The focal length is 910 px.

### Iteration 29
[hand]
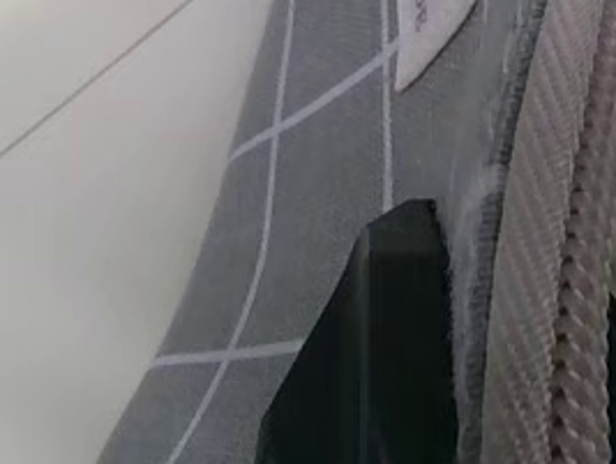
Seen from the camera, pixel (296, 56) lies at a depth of 14.7 centimetres.

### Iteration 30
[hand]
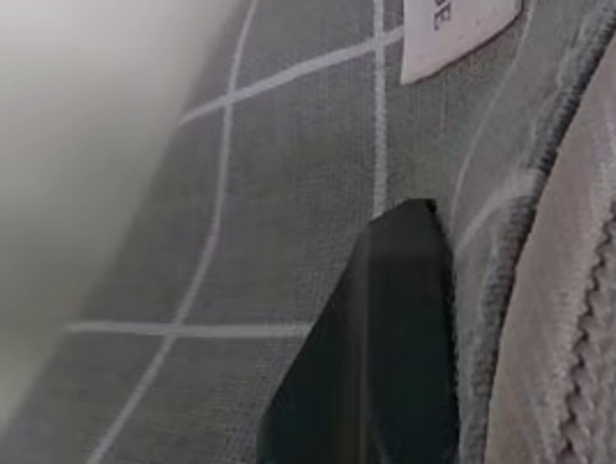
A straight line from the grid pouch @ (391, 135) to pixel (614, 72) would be 4.9 centimetres long.
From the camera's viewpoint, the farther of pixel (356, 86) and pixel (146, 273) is pixel (146, 273).
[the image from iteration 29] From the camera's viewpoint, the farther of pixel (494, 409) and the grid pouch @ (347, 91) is the grid pouch @ (347, 91).
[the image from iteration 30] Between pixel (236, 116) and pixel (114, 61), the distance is 5.0 centimetres.
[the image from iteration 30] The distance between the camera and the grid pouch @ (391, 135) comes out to 11.6 centimetres.
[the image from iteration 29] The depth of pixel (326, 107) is 13.2 centimetres.
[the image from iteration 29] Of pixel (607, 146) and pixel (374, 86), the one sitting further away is pixel (374, 86).
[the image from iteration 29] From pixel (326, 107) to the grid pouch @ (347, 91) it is 0.6 centimetres.
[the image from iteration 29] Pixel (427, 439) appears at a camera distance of 6.2 centimetres.
